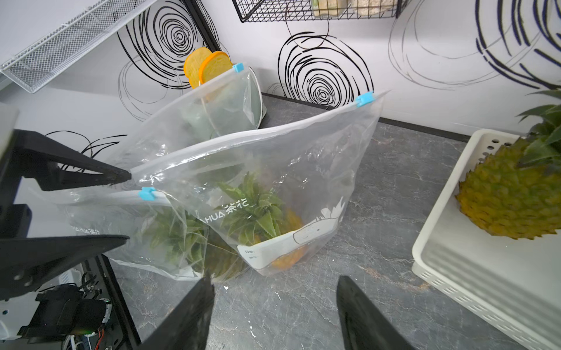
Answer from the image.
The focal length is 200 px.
The bag at (x=266, y=184) lies to the gripper's left.
The forward distance from the fingertips along the gripper's axis to the pineapple at (x=505, y=178) is 16.2 cm.
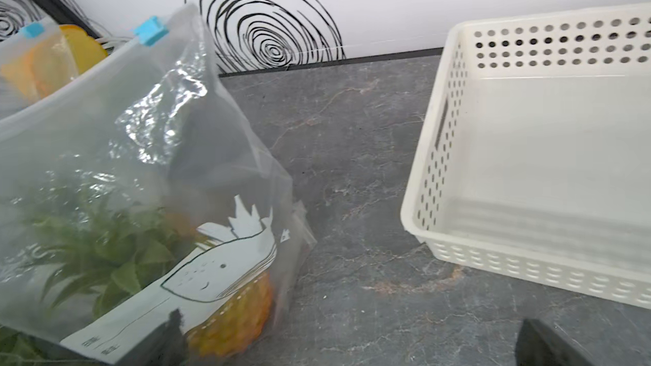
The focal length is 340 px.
The white perforated basket at (x=634, y=162) lies to the gripper's right.
The forward distance from the fingertips along the gripper's axis to the white perforated basket at (x=634, y=162) is 22.4 cm.
